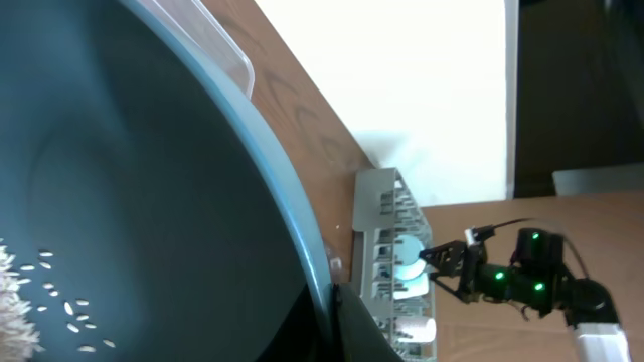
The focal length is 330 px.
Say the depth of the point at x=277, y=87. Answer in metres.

about 0.554m

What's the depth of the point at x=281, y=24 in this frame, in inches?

about 22.0in

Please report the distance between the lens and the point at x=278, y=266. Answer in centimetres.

about 10.9cm

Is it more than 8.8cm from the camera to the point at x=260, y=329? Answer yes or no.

yes

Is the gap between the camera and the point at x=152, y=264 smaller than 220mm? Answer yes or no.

yes

